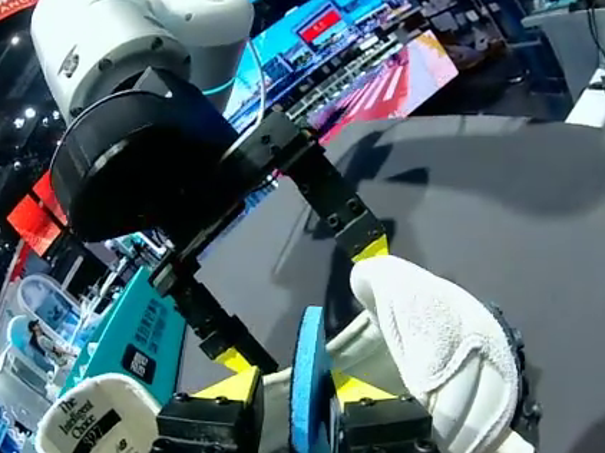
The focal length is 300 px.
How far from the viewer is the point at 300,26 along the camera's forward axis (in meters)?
2.169

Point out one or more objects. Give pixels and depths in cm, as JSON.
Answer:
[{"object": "blue-edged black insole", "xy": [311, 390], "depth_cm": 9.4}, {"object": "shoe", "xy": [448, 346], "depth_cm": 7.6}]

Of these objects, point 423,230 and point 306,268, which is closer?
point 423,230

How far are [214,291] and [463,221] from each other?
49.0 cm

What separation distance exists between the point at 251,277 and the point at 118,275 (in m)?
4.168

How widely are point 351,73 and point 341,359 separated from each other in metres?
2.559

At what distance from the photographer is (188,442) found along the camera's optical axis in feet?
0.199

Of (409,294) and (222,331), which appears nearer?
(409,294)

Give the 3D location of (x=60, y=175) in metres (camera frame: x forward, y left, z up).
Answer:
(0.089, 0.093, 0.023)

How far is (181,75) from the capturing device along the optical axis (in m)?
0.178

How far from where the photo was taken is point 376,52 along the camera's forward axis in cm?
223.2

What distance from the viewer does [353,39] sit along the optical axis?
2.215 metres

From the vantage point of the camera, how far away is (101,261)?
14.037ft

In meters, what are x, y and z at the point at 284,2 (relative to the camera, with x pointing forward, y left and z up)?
(2.430, 0.188, 2.266)

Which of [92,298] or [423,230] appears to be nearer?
[423,230]

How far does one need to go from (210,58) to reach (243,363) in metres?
0.256

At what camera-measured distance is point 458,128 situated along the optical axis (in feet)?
1.241

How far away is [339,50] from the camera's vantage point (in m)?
2.237
